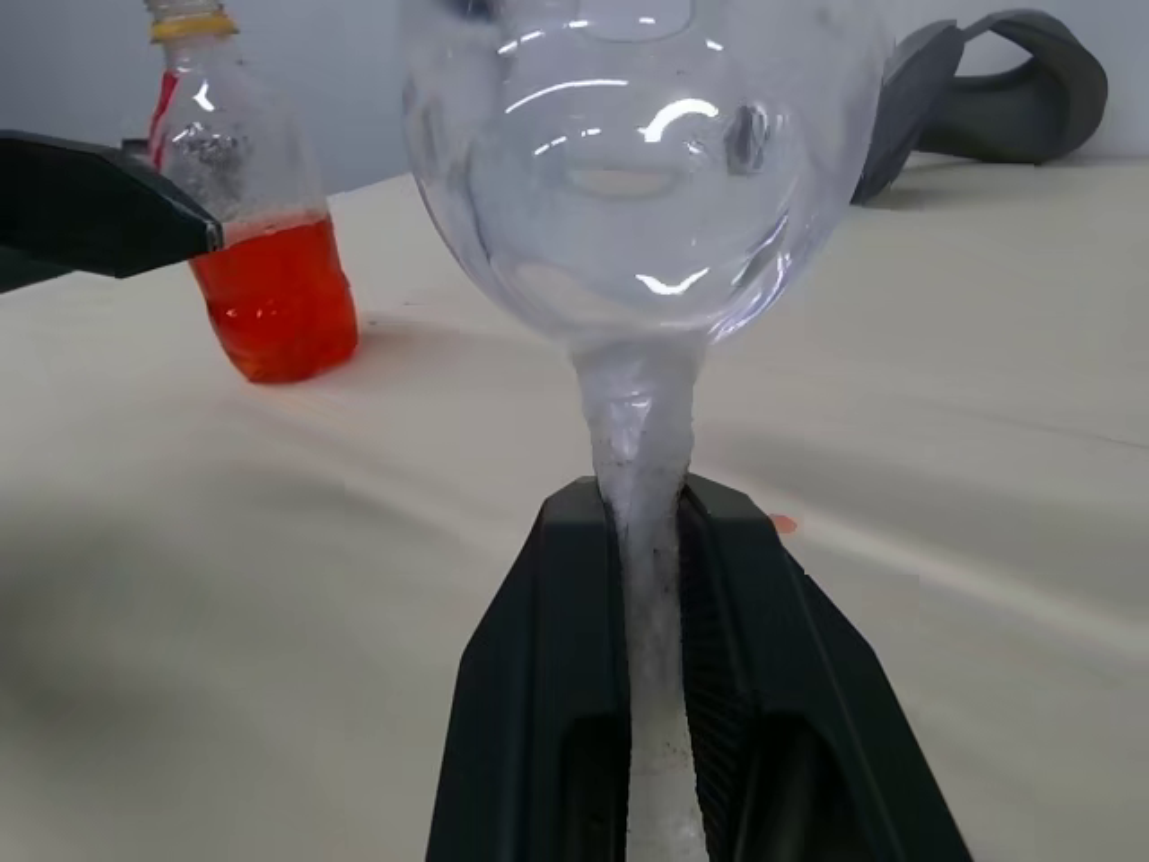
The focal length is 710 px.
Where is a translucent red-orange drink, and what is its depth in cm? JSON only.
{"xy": [277, 291], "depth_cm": 31.4}
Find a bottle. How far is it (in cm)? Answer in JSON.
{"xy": [225, 142], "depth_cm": 29.1}
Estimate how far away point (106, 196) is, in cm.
15.3
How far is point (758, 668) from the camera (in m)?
0.061
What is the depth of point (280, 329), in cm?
32.0
